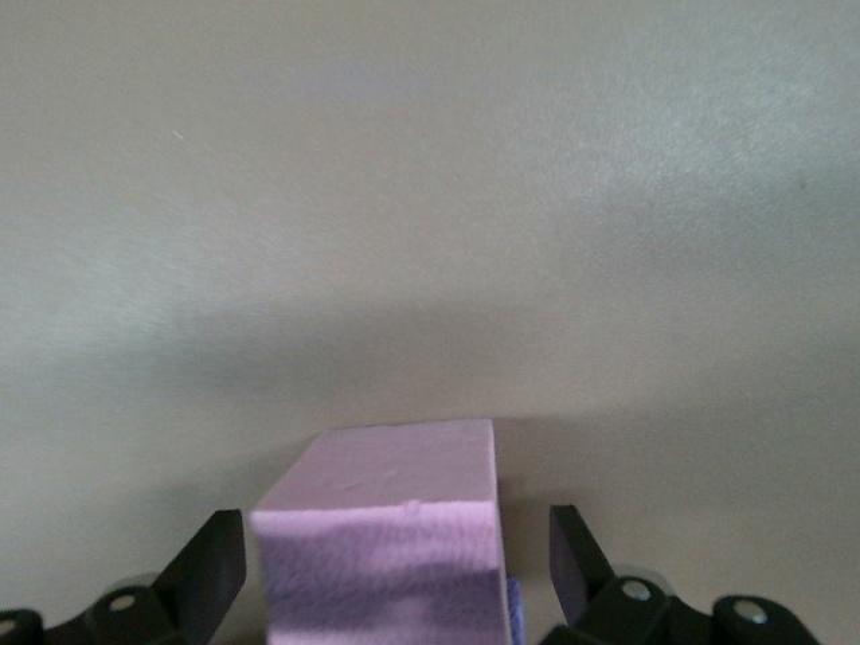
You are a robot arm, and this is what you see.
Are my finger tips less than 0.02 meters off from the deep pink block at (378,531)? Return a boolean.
false
